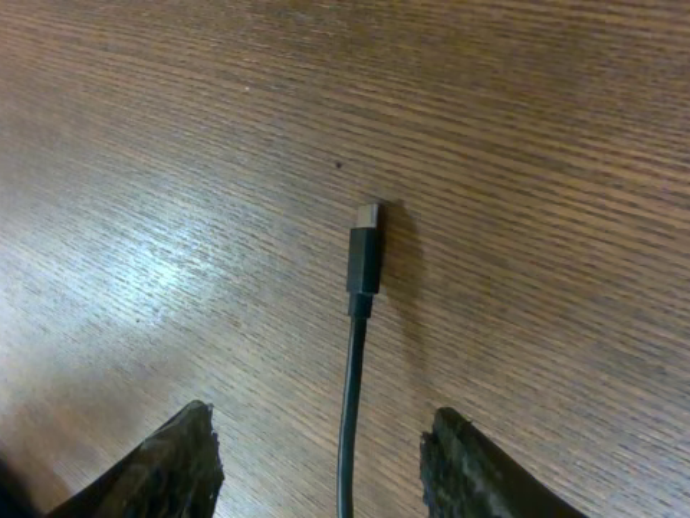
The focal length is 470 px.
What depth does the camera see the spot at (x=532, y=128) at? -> 0.113 m, roughly.
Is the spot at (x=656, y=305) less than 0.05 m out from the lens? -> no
